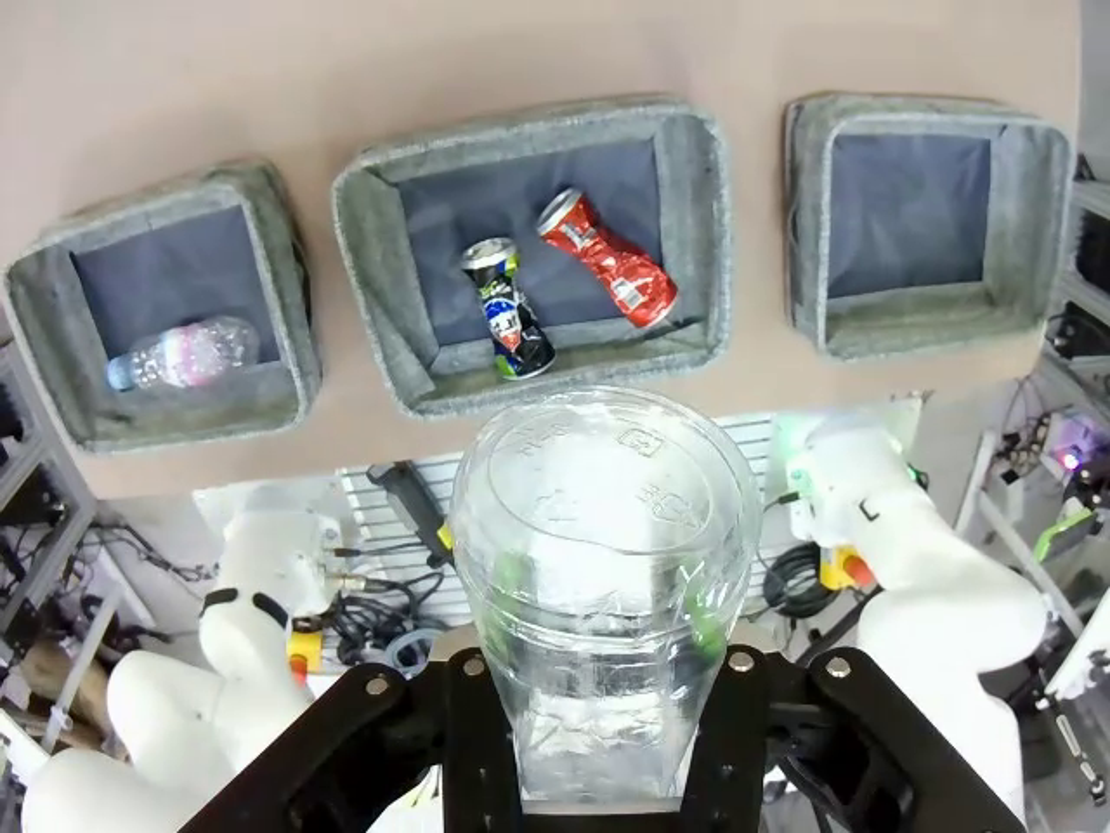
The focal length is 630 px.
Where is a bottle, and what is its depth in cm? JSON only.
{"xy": [195, 354], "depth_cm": 49.4}
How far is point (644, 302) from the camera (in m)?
0.507
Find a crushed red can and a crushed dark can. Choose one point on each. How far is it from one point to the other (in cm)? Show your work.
Crushed red can: at (642, 290), depth ≈ 50.4 cm
Crushed dark can: at (522, 347), depth ≈ 51.5 cm
Gap in the image plane ≈ 10.9 cm
Depth gap = 51.5 − 50.4 = 1.1 cm
Total distance = √(gap in the image plane² + depth gap²) = √(10.9² + 1.1²) = 11.0 cm
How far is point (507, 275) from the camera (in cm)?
48.8
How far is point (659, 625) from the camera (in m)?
0.092
